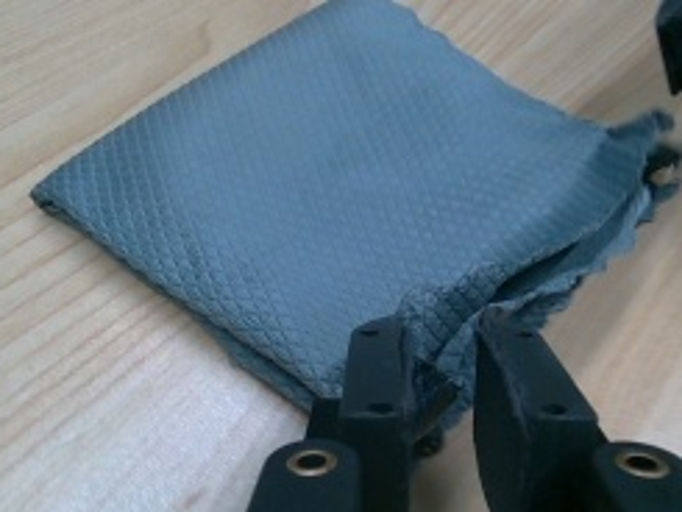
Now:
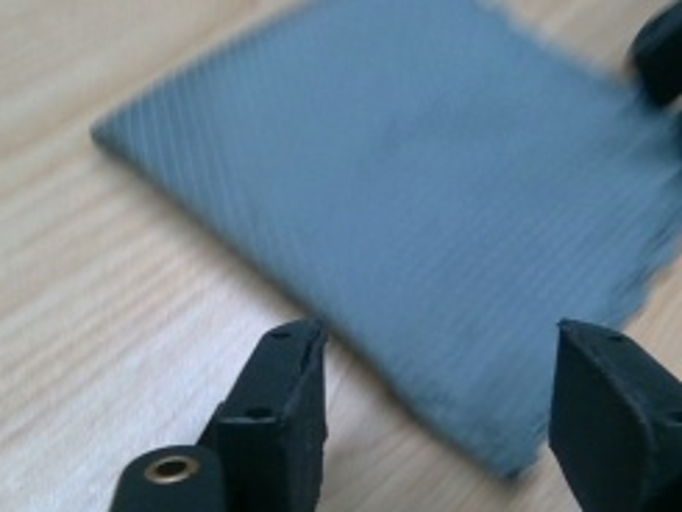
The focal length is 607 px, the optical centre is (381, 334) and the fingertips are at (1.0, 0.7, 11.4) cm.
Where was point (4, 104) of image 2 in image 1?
out of view
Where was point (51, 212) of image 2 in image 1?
out of view
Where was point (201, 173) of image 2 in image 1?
[142, 226]
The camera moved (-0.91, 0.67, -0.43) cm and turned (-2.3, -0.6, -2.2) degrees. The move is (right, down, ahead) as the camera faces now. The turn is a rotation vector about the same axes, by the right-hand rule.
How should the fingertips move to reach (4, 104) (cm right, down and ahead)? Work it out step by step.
Match in image 1: out of view, so can't triangulate
Estimated depth ≈ 15.8 cm
Right of the camera ≈ -10.0 cm
Down from the camera ≈ -6.1 cm
From the fingertips = (right, down, depth) - fingertips = (-10.0, -6.1, 15.8) - (1.0, 0.7, 11.4) = (-11.0, -6.8, 4.4) cm
Between the fingers? no
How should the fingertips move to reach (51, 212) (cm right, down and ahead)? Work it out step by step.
Match in image 1: out of view, so can't triangulate
Estimated depth ≈ 14.1 cm
Right of the camera = (x - centre x) · depth / focal length = (51 - 381) · 14.1 / 607 = -7.7 cm
Down from the camera = (y - centre y) · depth / focal length = (212 - 334) · 14.1 / 607 = -2.8 cm
From the fingertips = (right, down, depth) - fingertips = (-7.7, -2.8, 14.1) - (1.0, 0.7, 11.4) = (-8.7, -3.5, 2.7) cm
Between the fingers? no
